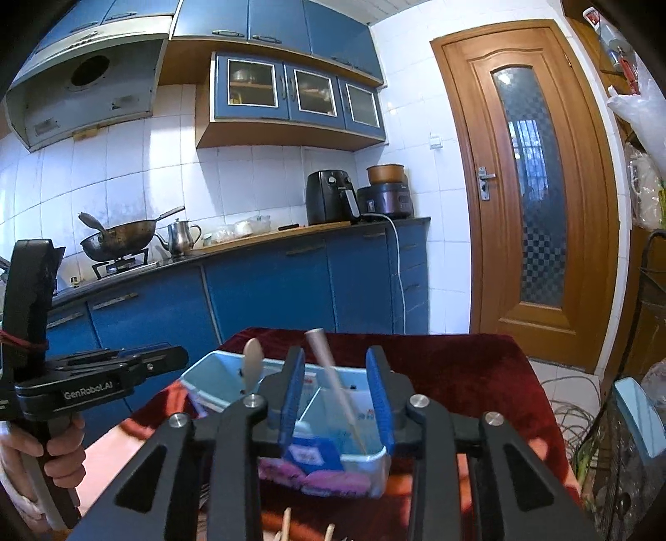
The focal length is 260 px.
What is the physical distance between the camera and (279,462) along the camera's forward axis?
0.529 feet

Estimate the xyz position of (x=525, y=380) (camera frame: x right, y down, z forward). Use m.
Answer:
(0.266, 0.127, 0.262)

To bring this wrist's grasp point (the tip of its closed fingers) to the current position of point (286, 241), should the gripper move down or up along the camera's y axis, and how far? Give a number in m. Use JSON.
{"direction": "up", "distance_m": 0.199}

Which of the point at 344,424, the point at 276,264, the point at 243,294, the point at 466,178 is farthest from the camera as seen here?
the point at 466,178

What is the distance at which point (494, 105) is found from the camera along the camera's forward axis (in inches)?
34.11

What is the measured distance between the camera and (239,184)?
3.887 feet

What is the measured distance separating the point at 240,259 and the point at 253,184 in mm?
689

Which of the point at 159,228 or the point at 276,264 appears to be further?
the point at 159,228

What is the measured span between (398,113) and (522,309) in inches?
54.26

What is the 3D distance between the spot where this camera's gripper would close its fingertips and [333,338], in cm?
37.0

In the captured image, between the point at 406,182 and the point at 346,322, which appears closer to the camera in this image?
the point at 346,322

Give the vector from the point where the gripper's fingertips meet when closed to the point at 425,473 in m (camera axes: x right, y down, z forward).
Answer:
(0.022, 0.010, -0.080)

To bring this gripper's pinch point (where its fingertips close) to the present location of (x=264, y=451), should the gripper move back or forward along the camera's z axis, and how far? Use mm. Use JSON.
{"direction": "back", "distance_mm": 64}

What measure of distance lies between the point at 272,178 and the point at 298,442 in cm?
140.0

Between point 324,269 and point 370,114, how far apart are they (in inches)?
43.24

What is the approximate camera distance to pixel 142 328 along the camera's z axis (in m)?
0.569

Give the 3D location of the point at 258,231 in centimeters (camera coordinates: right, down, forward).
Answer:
(-33.6, -25.8, 109.5)

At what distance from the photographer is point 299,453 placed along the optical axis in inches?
5.74

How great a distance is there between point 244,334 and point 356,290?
63.8cm

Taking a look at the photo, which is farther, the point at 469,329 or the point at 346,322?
the point at 469,329

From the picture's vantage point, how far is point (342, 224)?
1.016 meters

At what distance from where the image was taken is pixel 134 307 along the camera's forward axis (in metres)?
0.549

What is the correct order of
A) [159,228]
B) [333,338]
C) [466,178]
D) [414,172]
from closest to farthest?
[333,338] → [159,228] → [466,178] → [414,172]

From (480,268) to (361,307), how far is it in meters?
0.723

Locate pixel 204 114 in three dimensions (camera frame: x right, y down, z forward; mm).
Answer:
(-567, -766, 817)

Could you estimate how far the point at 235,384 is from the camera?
254 mm

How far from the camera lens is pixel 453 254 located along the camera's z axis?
1.355 meters
